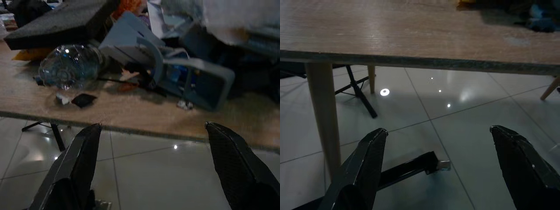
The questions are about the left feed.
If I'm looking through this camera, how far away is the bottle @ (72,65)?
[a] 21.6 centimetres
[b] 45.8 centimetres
a
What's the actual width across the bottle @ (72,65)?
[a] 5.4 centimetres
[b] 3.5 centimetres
a
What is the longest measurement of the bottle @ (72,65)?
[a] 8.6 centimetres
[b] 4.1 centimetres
a
